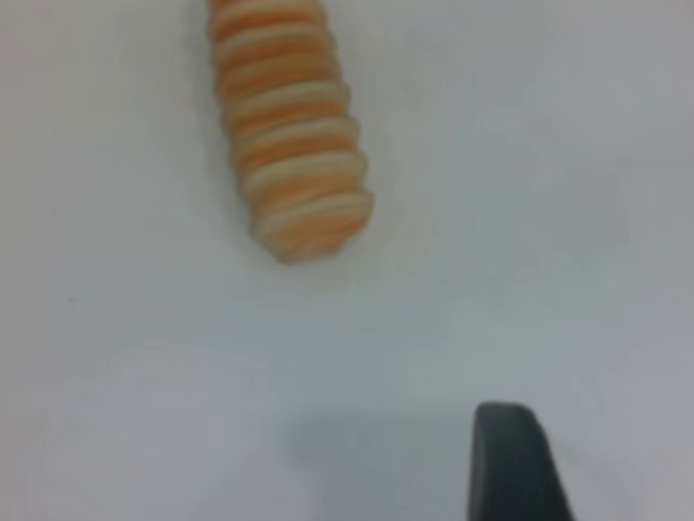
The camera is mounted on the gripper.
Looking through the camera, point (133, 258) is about 42.9 centimeters away.
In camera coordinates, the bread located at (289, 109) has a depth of 41.8 centimeters.
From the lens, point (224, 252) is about 43.7 centimeters away.
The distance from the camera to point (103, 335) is 41.9 centimeters.
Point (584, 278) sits 46.3 centimeters from the camera.
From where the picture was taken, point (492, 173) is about 46.8 centimeters away.
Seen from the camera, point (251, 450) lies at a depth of 41.9 centimeters.
